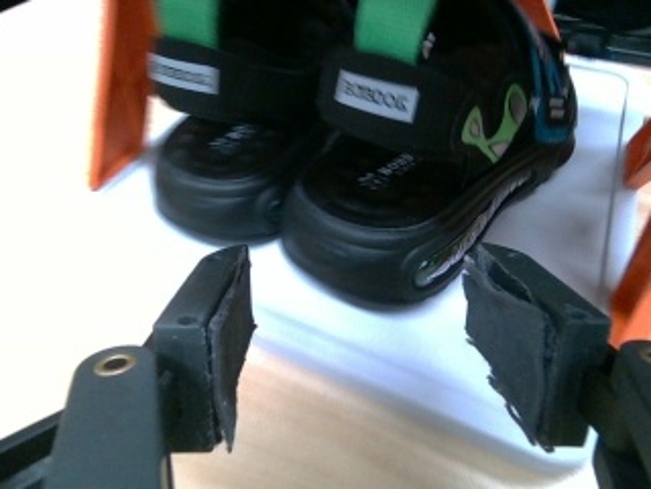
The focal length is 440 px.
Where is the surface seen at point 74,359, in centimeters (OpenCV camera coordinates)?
(-9.6, 4.4, 16.7)

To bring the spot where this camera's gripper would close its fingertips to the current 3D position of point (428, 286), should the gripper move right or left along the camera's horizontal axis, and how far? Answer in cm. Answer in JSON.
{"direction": "right", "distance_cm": 2.8}

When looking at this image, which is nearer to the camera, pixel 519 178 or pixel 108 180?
pixel 519 178

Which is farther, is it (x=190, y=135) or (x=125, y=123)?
(x=125, y=123)

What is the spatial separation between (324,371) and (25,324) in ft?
0.410

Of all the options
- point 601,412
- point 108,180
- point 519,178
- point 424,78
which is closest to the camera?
point 601,412

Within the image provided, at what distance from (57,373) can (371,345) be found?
11.7 centimetres

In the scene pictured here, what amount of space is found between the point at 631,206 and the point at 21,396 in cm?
25.7

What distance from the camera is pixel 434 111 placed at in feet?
0.414

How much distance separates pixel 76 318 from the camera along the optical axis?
0.588 feet

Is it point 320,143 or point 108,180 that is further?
point 108,180

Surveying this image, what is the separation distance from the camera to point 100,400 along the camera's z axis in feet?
0.188

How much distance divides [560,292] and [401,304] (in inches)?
3.39

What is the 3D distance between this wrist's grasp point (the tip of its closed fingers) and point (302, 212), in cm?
5.4

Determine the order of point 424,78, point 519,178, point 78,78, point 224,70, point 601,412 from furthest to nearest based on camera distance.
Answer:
point 78,78 > point 519,178 > point 224,70 > point 424,78 > point 601,412

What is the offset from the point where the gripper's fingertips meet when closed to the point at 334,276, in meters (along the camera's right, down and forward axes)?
(-0.005, 0.005, 0.045)

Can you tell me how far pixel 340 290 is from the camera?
0.163m

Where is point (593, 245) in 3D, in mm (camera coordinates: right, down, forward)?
(109, 0, 180)

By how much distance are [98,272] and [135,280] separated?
0.020 metres

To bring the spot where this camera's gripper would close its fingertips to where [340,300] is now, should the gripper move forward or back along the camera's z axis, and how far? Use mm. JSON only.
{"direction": "forward", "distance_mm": 55}

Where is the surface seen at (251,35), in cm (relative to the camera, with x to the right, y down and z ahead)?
(-2.7, -7.7, 16.2)

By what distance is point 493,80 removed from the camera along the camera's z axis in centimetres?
14.1

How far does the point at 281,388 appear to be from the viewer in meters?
0.157

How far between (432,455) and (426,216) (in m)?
0.077

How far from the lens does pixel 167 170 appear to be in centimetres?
18.1

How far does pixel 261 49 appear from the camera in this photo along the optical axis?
0.161 meters

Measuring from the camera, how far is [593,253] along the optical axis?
0.579 feet
